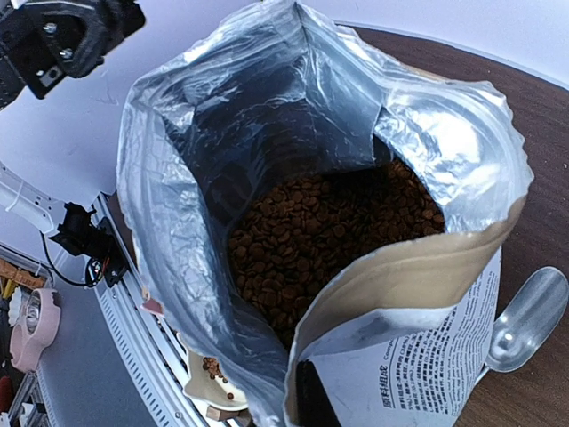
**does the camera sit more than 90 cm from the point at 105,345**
No.

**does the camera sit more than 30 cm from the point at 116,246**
Yes.

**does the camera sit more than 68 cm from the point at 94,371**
No.

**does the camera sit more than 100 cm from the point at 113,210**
No.

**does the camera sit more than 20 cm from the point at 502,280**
Yes.

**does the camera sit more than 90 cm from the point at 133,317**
No.

